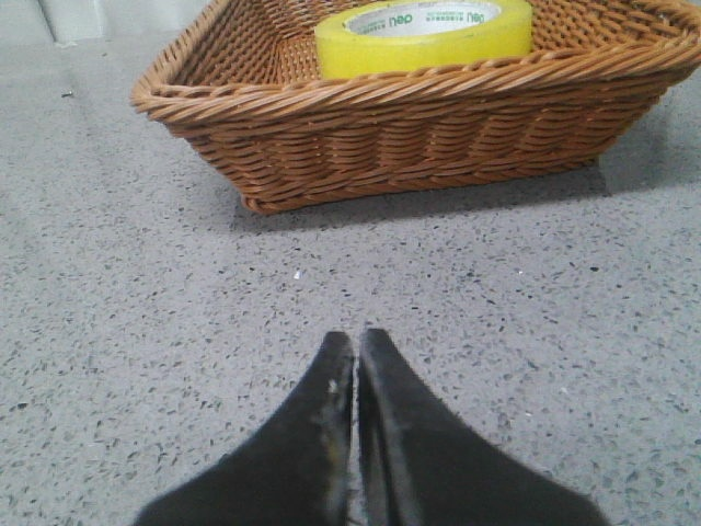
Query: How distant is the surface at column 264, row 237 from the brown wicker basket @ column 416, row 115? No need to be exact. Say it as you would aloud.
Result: nine centimetres
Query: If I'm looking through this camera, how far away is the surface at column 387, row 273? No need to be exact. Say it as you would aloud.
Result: twenty-one centimetres
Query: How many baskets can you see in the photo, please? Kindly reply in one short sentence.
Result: There is one basket.
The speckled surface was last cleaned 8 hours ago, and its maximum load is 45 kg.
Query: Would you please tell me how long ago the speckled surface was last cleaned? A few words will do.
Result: 8 hours ago
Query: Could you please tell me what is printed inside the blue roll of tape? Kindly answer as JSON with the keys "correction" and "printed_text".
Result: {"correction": "The roll of tape is yellow, not blue.", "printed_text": "deli"}
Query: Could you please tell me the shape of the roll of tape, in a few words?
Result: Round, like a ring
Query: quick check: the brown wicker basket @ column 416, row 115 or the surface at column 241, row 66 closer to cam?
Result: the brown wicker basket @ column 416, row 115
